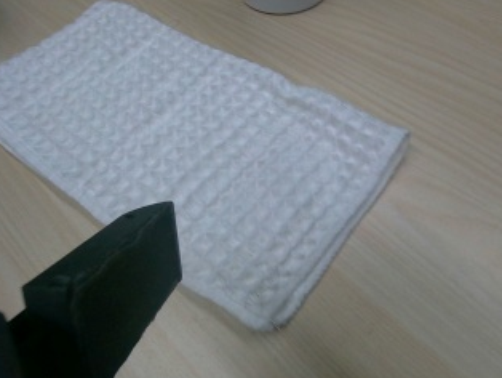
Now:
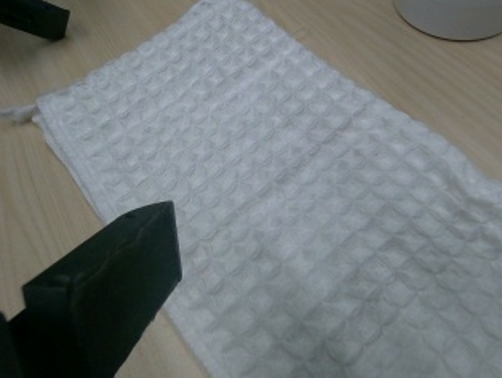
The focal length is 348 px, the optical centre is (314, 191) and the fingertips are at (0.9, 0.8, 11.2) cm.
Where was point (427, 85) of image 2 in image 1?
[262, 42]
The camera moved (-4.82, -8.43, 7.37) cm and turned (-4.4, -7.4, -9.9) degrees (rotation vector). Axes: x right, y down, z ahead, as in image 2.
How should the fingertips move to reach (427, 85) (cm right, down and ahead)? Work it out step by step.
Same point in image 1: (262, 42)
Lens distortion: small
With the camera's turn undone = (262, 42) rotated by (4.4, 7.4, 9.9) degrees = (335, 7)
Shift in x = 335 - 427 = -92 px
Pixels from centre = 335 - 314 = 21 px
Depth = (focal length * move right - pixels from centre * move ahead) / shift = (348 * (-4.82) - 21 * 7.37) / (-92) = (-1677.36 - 154.77) / (-92) = -1832.13 / (-92) = 19.9 cm
Right of the camera = (x - centre x) * depth / focal length = (427 - 314) * 19.9 / 348 = 6.5 cm
Down from the camera = (y - centre y) * depth / focal length = (85 - 191) * 19.9 / 348 = -6.1 cm
Offset = (right, down, depth) - fingertips = (6.5, -6.1, 19.9) - (0.9, 0.8, 11.2) = (5.6, -6.9, 8.7) cm
Between the fingers? no
